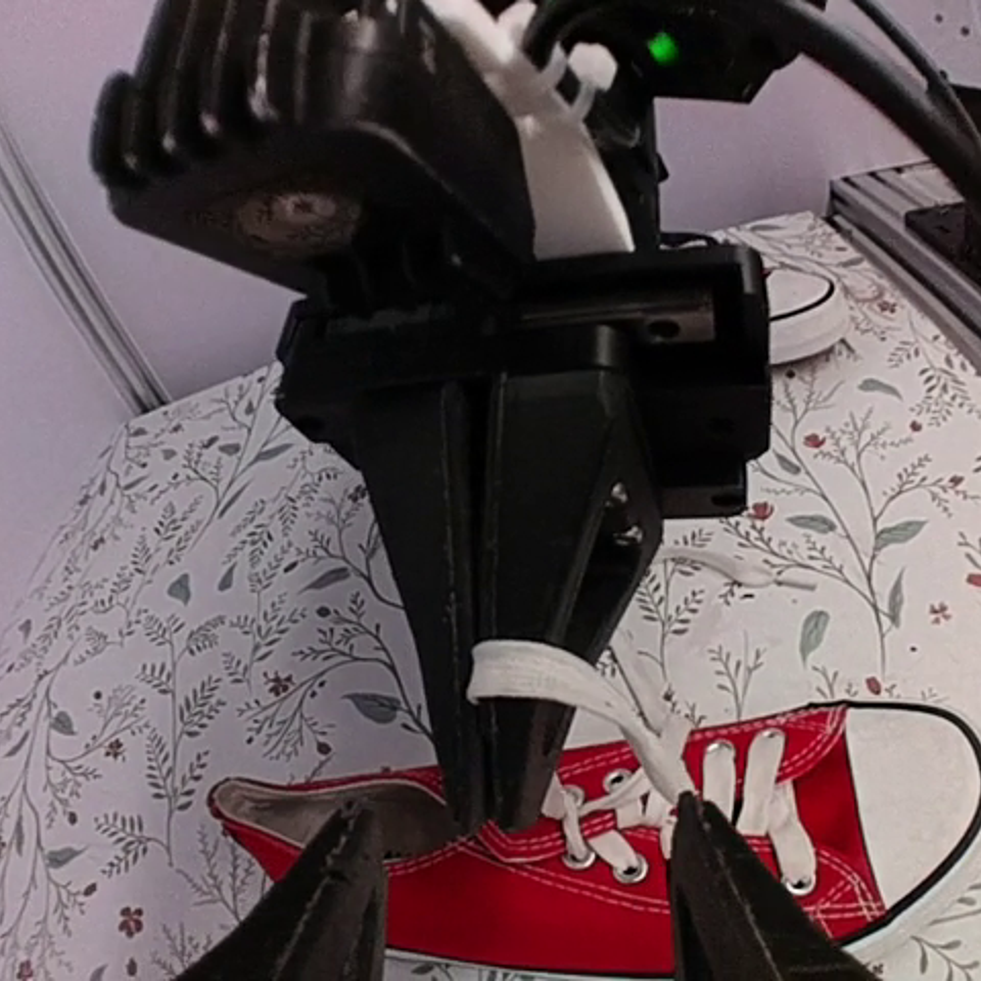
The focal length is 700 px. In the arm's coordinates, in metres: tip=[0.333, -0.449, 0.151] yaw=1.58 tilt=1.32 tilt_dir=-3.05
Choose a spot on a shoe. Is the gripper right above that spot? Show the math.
Shoe: pixel (593, 912)
Where the gripper would land: (639, 951)
Error right in the image ≈ -0.011 m
Error up in the image ≈ 0.011 m
Image right, in the arm's axes = (cos(yaw), sin(yaw)) = (cos(1.58), sin(1.58)) = (-0.009, 1.000)
Image up, in the arm's axes = (-sin(yaw), cos(yaw)) = (-1.000, -0.009)
Move = error right × image right + error up × image up = -0.011 × (-0.009, 1.000) + 0.011 × (-1.000, -0.009) = (-0.011, -0.011) m
Target = tip + move = (0.333, -0.449) + (-0.011, -0.011) = (0.322, -0.460) m
Length of the move = √((-0.011)² + (-0.011)²) = 0.016 m
Lined up (within 0.02 m)? 0.016 < 0.02, so yes
